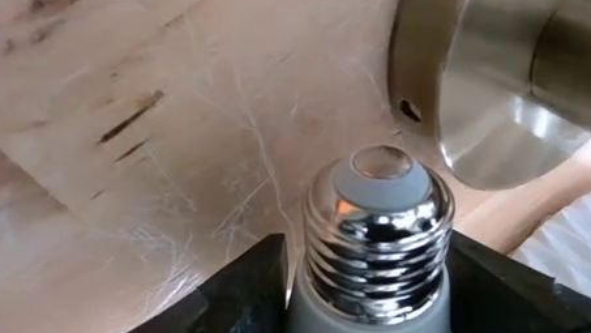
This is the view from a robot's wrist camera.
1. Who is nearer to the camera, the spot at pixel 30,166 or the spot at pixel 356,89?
the spot at pixel 30,166
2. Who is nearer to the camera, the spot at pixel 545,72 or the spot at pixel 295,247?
the spot at pixel 545,72
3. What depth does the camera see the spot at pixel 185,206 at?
approximately 9.7 cm
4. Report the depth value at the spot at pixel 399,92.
approximately 10.3 cm
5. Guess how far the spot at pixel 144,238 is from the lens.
approximately 9.7 cm
